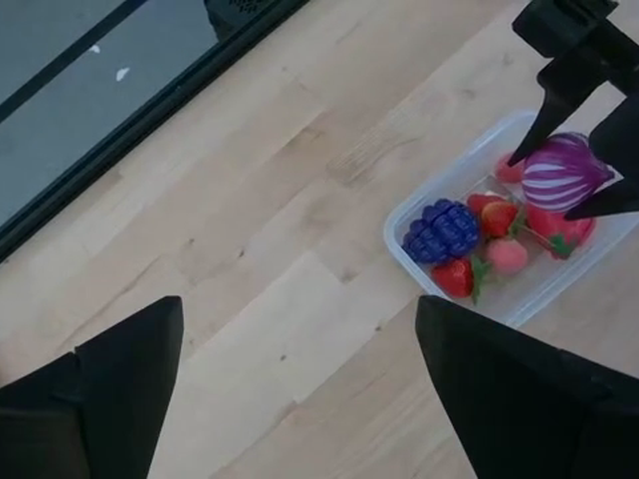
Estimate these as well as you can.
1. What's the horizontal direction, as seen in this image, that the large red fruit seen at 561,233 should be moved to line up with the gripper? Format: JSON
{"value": "left"}
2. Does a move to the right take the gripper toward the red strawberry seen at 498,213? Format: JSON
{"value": true}
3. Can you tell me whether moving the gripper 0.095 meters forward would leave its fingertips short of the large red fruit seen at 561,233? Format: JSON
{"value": true}
